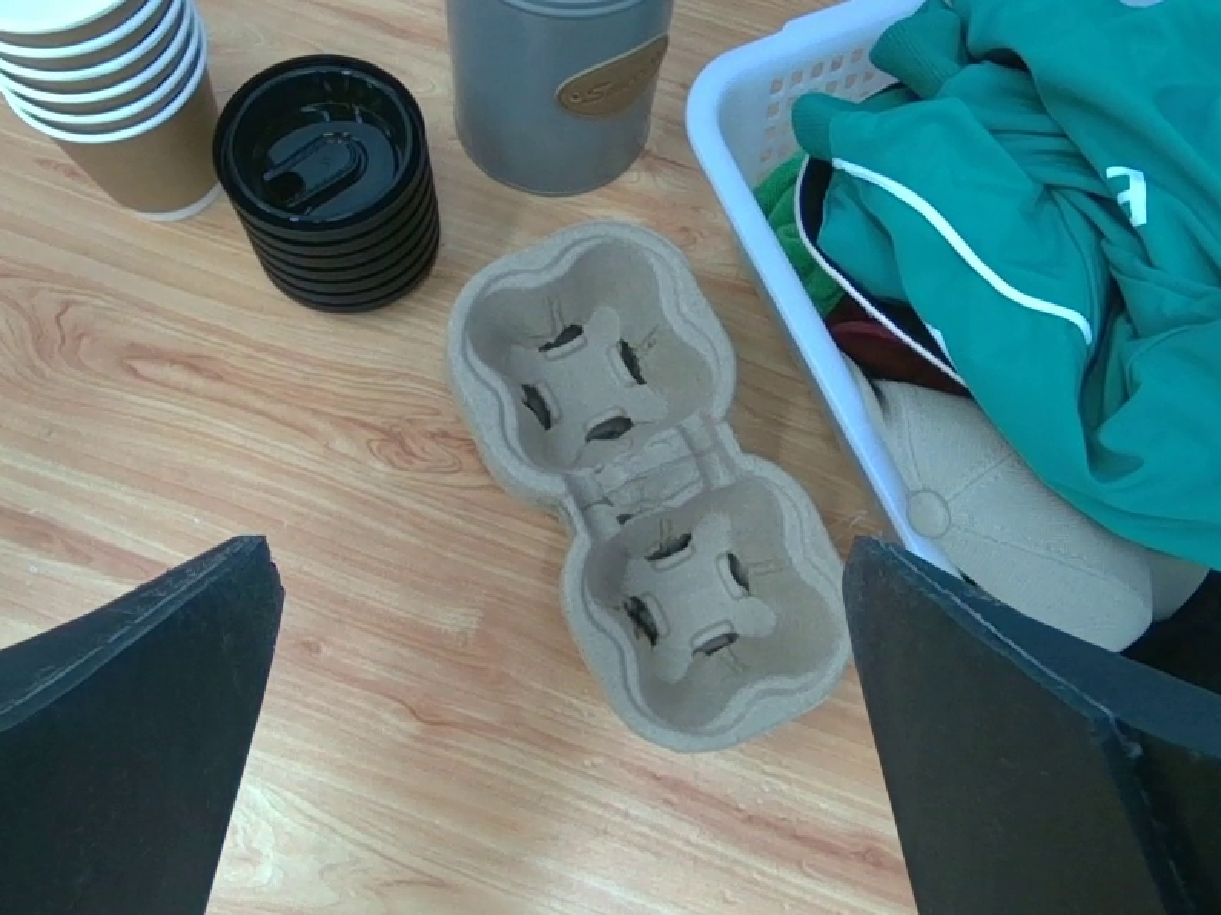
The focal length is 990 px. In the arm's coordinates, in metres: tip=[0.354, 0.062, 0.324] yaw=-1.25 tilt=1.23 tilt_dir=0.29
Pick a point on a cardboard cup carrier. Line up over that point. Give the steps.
Cardboard cup carrier: pixel (645, 475)
Where the gripper would land: (518, 721)
Error right in the image ~ 0.046 m
Error up in the image ~ 0.084 m
Image right, in the arm's axes = (cos(yaw), sin(yaw)) = (cos(-1.25), sin(-1.25)) = (0.315, -0.949)
Image up, in the arm's axes = (-sin(yaw), cos(yaw)) = (0.949, 0.315)
Move = error right * image right + error up * image up = 0.046 * (0.315, -0.949) + 0.084 * (0.949, 0.315) = (0.094, -0.017) m
Target = tip + move = (0.354, 0.062) + (0.094, -0.017) = (0.448, 0.045) m
Length of the move = sqrt(0.094**2 + (-0.017)**2) = 0.096 m
Lined up to begin with (within 0.02 m)? 0.096 >= 0.02, so no
